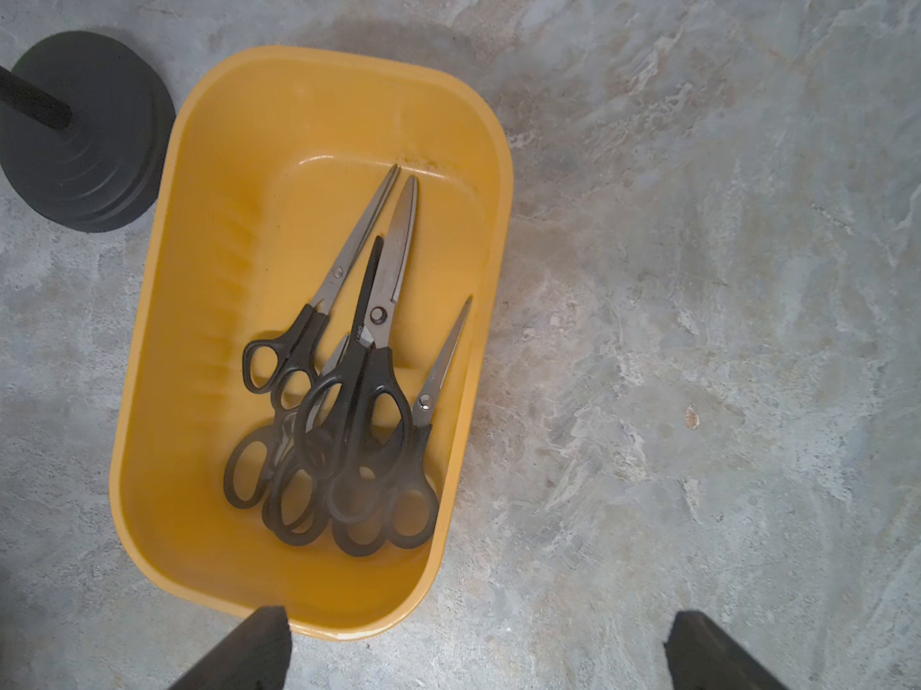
Horizontally in the image, which side of the microphone stand at (81, 138) is the gripper on?
(A) right (B) left
Answer: A
To get to the microphone stand at (81, 138), does the storage box at (154, 353) need to travel up or down in the frame?
(A) up (B) down
Answer: A
In this image, should the gripper shift left or right to narrow the gap between itself and the storage box at (154, 353)?
(A) left (B) right
Answer: A
Would a 60 centimeters forward shift leave the gripper's fingertips short of the microphone stand at (81, 138)?
(A) Yes (B) No
Answer: B
